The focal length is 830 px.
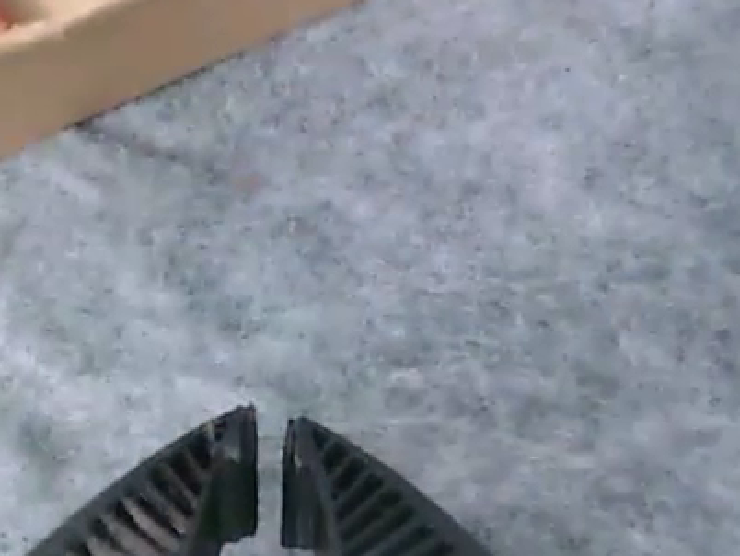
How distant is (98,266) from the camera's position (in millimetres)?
176

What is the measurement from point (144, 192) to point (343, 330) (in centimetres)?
5.3

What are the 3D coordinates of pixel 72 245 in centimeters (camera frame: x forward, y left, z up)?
(17.6, 6.4, 0.7)

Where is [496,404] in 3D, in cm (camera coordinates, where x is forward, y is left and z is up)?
(17.1, -2.5, -2.6)

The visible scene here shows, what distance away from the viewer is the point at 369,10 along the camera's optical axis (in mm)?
184

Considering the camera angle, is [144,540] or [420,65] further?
[420,65]

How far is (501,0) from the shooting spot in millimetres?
183

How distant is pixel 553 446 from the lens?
0.555 ft

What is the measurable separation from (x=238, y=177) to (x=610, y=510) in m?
0.10

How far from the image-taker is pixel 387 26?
0.599 feet

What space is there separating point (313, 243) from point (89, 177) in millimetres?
51

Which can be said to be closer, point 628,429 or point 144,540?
point 144,540

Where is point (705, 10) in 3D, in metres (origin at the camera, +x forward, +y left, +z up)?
(0.183, -0.070, 0.056)

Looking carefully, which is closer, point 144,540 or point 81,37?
point 144,540

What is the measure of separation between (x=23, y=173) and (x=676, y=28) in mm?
143

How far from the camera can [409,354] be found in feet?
0.57

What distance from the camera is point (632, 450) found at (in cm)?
16.9

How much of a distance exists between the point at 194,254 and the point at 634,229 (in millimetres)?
92

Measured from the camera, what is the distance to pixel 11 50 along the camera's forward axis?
0.14 m

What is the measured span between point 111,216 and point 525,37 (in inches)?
3.80

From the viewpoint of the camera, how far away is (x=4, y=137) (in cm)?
17.0
